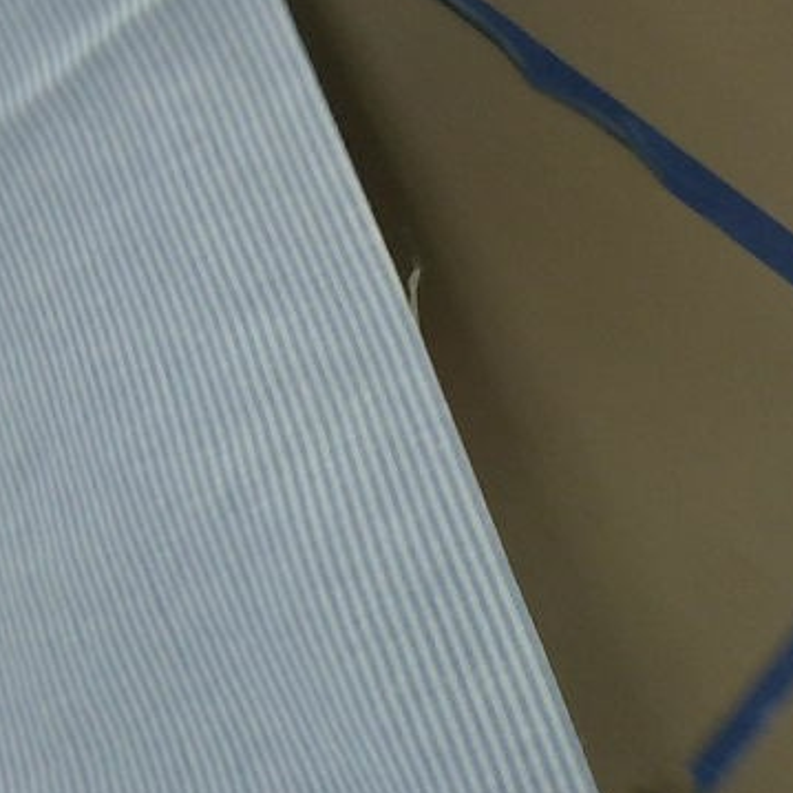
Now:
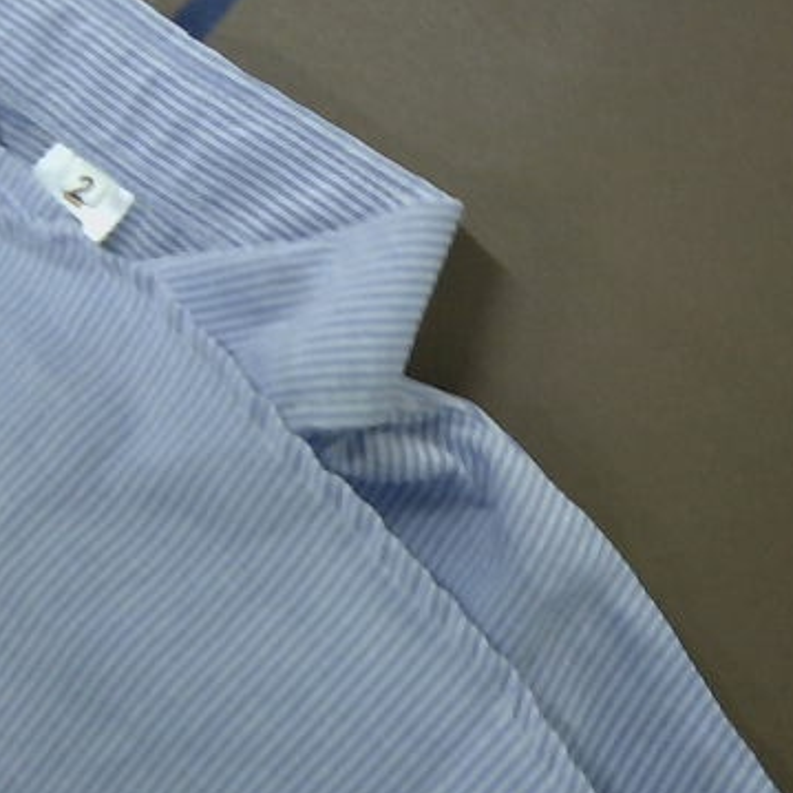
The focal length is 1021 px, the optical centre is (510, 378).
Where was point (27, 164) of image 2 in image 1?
out of view
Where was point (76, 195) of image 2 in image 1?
out of view
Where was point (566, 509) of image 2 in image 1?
out of view
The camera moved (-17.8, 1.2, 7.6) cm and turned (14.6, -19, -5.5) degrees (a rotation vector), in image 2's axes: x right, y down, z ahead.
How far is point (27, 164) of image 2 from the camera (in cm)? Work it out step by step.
Match in image 1: out of view, so can't triangulate
Depth by eye ≈ 22.4 cm
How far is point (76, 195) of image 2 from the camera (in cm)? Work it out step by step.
Match in image 1: out of view, so can't triangulate
Depth by eye ≈ 22.0 cm
